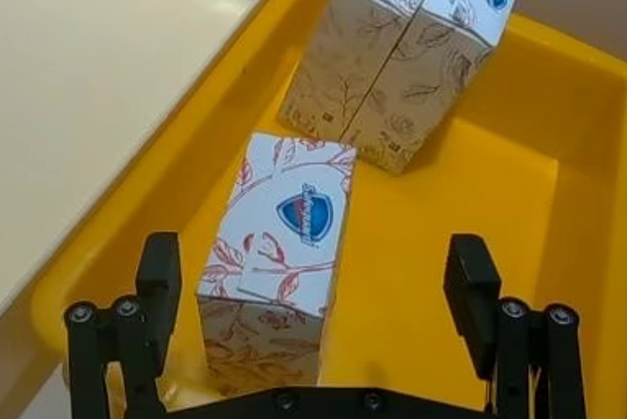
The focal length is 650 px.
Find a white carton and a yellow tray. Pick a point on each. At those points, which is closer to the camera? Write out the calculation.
White carton: pixel (453, 33), depth ≈ 26.1 cm
Yellow tray: pixel (532, 166), depth ≈ 35.1 cm
Compare the depths: 26.1 < 35.1
Closer to the camera: white carton
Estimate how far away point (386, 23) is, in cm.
26.9
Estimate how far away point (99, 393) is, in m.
0.128
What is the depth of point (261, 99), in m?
0.320
